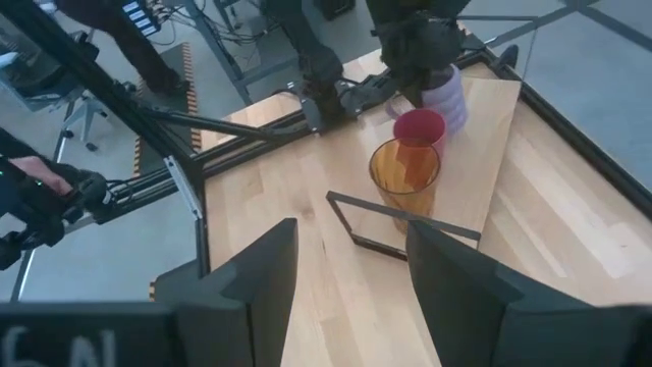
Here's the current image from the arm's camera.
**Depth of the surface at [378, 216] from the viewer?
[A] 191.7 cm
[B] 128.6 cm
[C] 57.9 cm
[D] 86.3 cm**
C

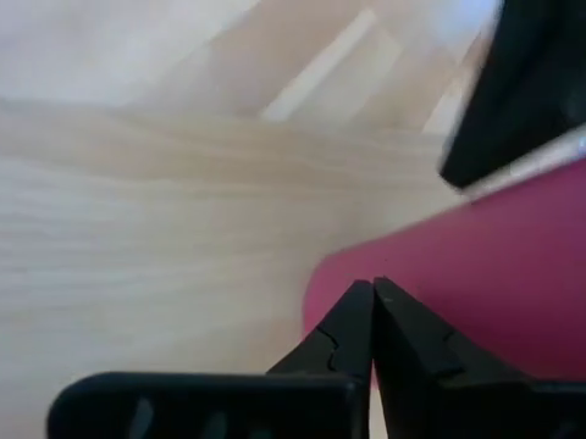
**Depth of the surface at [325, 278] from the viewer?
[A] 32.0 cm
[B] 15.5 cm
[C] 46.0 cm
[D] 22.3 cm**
B

